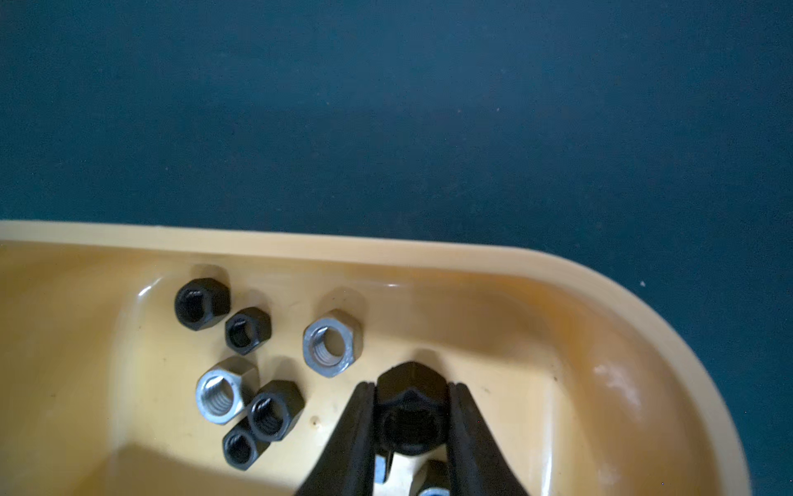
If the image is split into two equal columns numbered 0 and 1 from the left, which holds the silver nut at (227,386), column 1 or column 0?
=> column 0
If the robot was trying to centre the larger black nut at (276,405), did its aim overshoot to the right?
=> yes
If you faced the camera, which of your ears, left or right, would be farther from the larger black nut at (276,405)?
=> left
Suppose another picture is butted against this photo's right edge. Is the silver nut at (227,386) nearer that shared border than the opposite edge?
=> no
